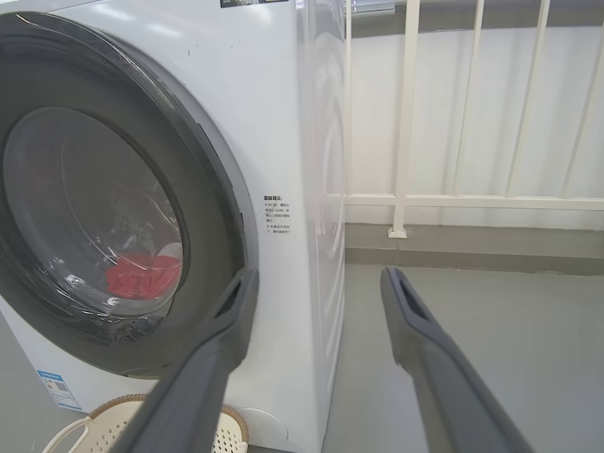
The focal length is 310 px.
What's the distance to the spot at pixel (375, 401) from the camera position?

62.6 cm

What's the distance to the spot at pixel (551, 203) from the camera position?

101.2 cm

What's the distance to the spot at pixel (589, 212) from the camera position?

110.4 cm

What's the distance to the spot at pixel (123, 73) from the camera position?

27.7 cm

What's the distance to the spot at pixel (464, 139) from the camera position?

103.3 cm

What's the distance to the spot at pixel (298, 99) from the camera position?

29.5 cm

